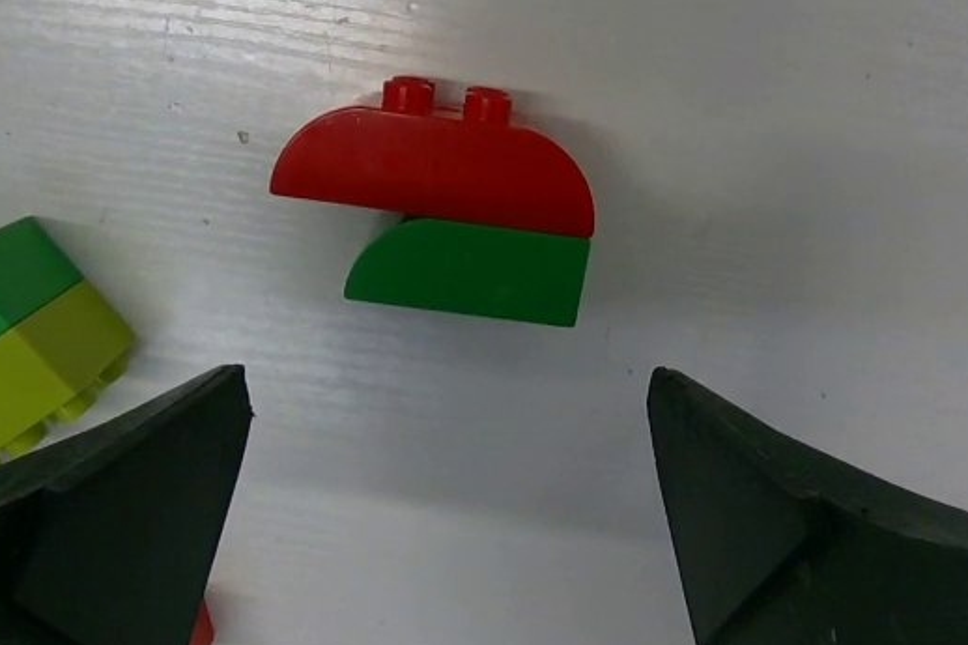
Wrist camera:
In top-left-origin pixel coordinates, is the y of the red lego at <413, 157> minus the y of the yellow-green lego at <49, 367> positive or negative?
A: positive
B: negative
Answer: B
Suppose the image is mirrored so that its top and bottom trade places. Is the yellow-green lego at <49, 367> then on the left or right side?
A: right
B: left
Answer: B
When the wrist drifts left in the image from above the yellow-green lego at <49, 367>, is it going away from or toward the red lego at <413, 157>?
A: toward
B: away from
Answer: B
